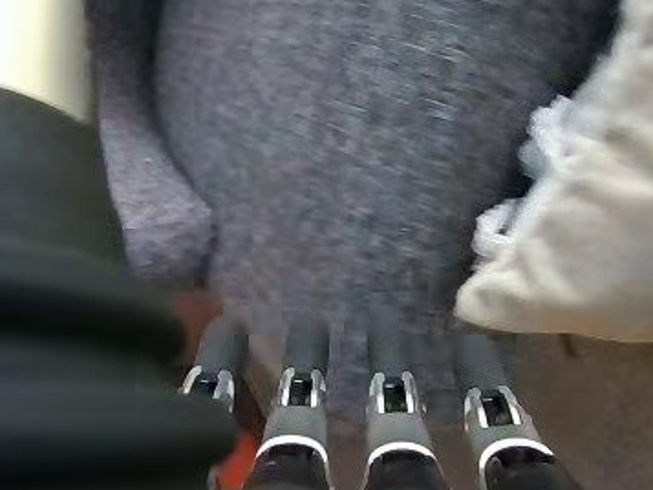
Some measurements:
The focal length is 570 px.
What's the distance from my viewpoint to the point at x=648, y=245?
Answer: Approximately 228 millimetres
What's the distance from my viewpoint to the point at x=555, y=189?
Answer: Approximately 246 millimetres
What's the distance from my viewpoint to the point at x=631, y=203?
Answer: Approximately 227 millimetres
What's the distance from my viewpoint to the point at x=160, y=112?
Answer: Approximately 594 millimetres
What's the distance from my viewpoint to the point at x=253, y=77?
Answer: Approximately 415 millimetres
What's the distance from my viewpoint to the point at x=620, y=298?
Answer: Approximately 242 millimetres
